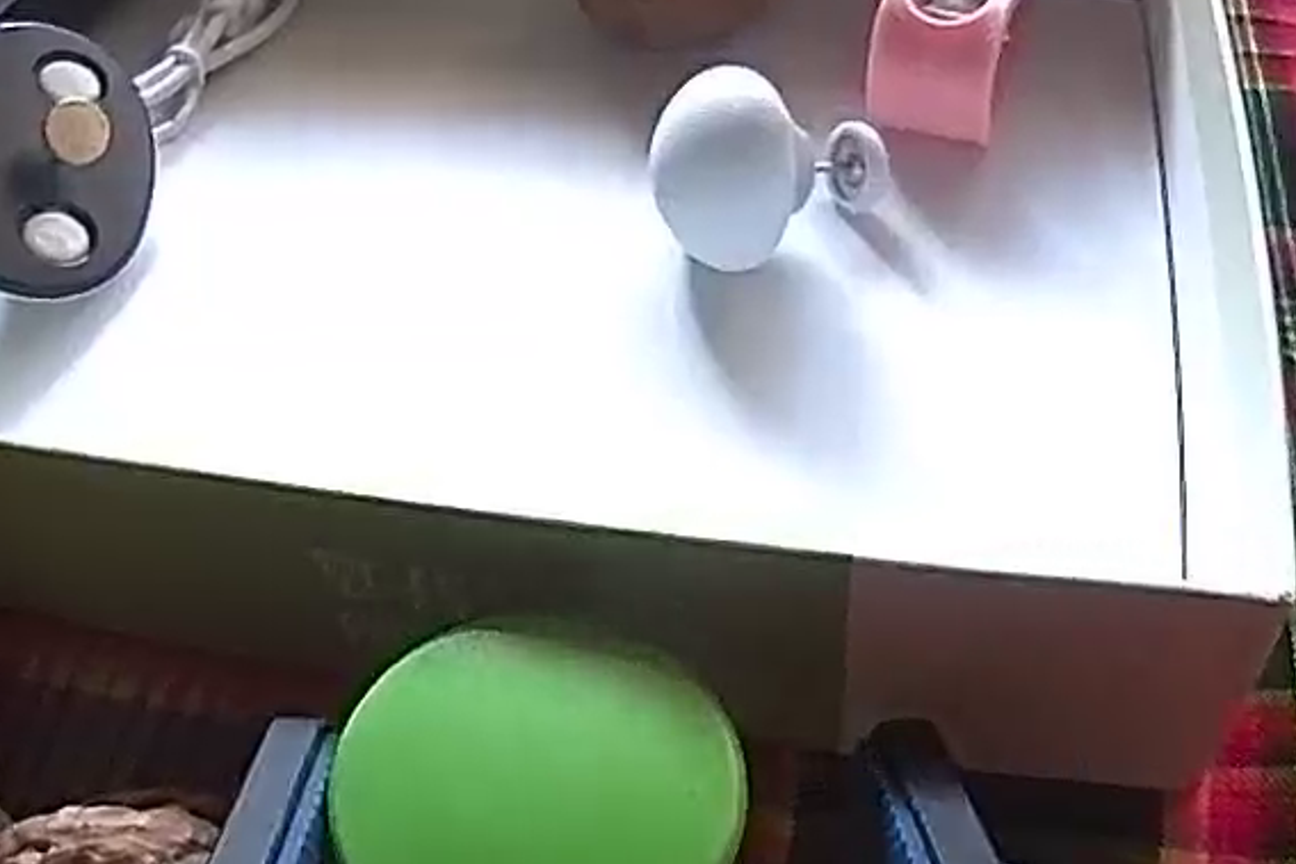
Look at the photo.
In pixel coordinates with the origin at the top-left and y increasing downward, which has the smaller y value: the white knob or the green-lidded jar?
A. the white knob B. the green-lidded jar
A.

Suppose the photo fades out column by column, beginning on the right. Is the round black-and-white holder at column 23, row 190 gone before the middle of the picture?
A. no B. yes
A.

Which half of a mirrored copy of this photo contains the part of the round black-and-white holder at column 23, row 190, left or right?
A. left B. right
B.

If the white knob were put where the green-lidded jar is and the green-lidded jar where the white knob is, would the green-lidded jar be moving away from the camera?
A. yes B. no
A.

